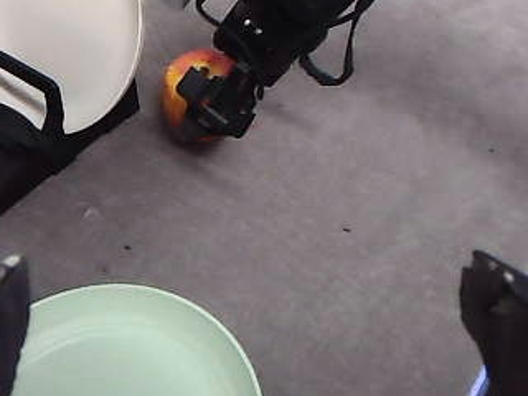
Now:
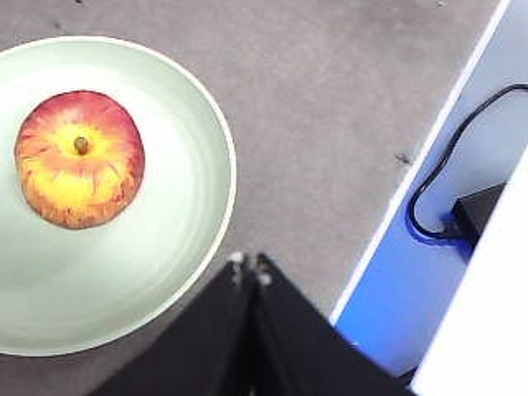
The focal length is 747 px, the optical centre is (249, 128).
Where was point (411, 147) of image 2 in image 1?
out of view
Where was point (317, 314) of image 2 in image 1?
on the gripper
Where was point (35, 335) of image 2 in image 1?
out of view
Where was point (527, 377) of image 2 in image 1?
out of view
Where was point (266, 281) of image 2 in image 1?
on the gripper
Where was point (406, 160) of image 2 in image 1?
out of view
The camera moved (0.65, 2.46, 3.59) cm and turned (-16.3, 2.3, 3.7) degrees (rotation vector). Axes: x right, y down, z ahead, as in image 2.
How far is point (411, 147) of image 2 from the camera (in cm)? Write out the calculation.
Same point in image 1: out of view, so can't triangulate
Depth by eye: about 45.9 cm
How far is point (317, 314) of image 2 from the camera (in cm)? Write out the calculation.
Same point in image 1: it moves with the camera, so can't triangulate
Depth by eye: about 10.5 cm
